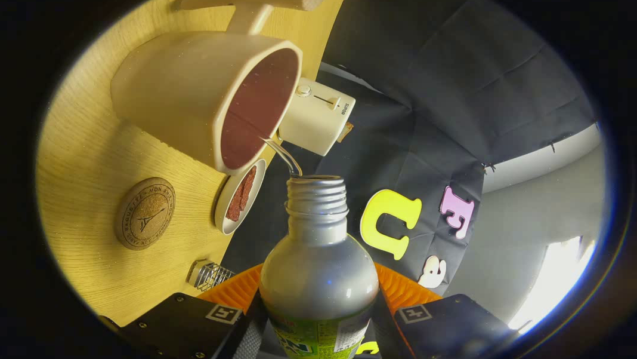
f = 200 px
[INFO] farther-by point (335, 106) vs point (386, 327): 12.6 inches
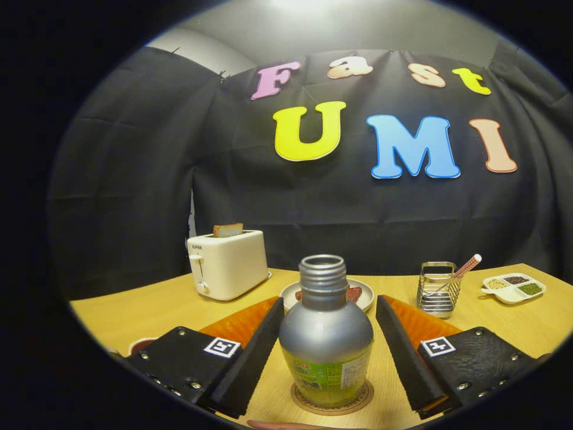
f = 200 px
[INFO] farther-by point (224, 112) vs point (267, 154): 5.5 inches
